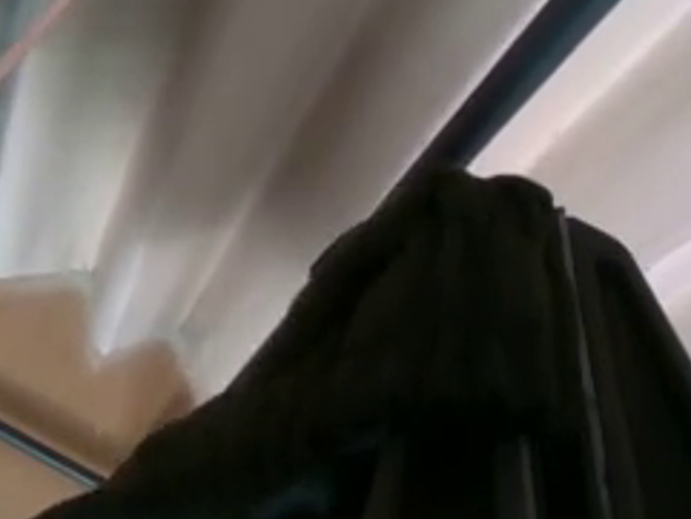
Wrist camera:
**Question:** nearer the camera? the spot at pixel (124, 210) or the spot at pixel (678, 253)
Options: the spot at pixel (124, 210) | the spot at pixel (678, 253)
**Answer:** the spot at pixel (678, 253)

**Question:** Looking at this photo, is the spot at pixel (15, 190) farther from the camera than the spot at pixel (689, 113)?
Options: Yes | No
**Answer:** Yes

**Question:** How far from the camera would you say the spot at pixel (291, 250) is?
Options: 95.9 centimetres | 54.9 centimetres
**Answer:** 95.9 centimetres

**Question:** Give me the depth of the spot at pixel (405, 150).
Options: 75.3 centimetres | 15.2 centimetres | 44.1 centimetres | 25.9 centimetres
**Answer:** 75.3 centimetres

